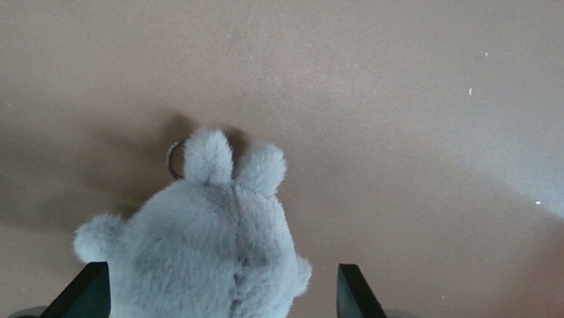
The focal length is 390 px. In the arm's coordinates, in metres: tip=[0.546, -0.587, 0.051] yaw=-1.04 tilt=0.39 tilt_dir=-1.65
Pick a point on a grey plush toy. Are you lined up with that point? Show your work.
Grey plush toy: pixel (206, 265)
Where the gripper would land: (223, 285)
Error right in the image ≈ -0.008 m
Error up in the image ≈ 0.015 m
Image right, in the arm's axes = (cos(yaw), sin(yaw)) = (cos(-1.04), sin(-1.04)) = (0.506, -0.862)
Image up, in the arm's axes = (-sin(yaw), cos(yaw)) = (0.862, 0.506)
Move = error right × image right + error up × image up = -0.008 × (0.506, -0.862) + 0.015 × (0.862, 0.506) = (0.009, 0.014) m
New position = tip + move = (0.546, -0.587) + (0.009, 0.014) = (0.555, -0.573) m
Length of the move = √(0.009² + 0.014²) = 0.017 m
Lined up (within 0.02 m)? 0.017 < 0.02, so yes
